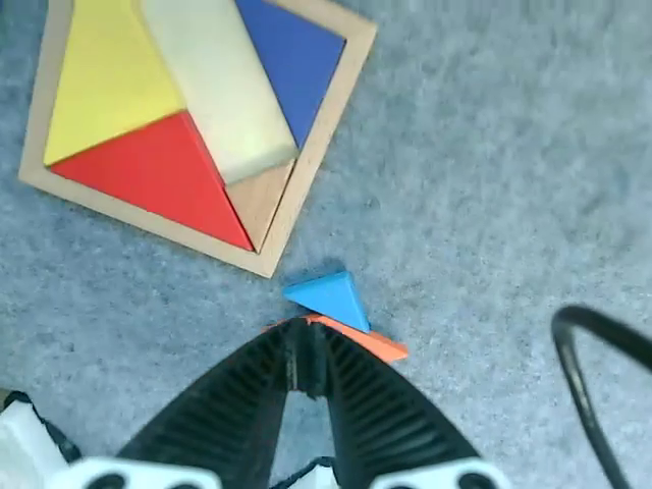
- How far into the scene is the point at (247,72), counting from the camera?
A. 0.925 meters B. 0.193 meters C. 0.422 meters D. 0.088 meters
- B
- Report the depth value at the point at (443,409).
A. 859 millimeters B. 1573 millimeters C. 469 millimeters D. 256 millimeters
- D
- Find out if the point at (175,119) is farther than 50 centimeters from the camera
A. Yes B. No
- B
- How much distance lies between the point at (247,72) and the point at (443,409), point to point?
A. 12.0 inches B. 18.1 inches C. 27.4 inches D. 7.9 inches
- D
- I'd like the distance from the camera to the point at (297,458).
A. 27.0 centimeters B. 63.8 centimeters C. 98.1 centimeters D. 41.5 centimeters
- A
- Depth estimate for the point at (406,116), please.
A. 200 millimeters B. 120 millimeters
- A
